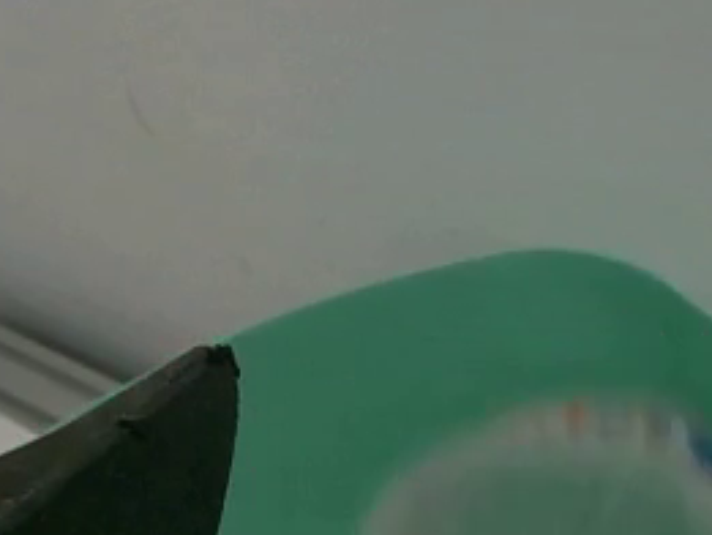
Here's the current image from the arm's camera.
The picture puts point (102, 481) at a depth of 11 cm.
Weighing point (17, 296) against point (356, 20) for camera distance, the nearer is point (356, 20).
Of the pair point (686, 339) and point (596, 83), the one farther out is point (596, 83).
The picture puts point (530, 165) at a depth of 38 cm.
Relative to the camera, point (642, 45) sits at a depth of 32 cm.
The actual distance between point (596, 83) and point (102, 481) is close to 26 cm.
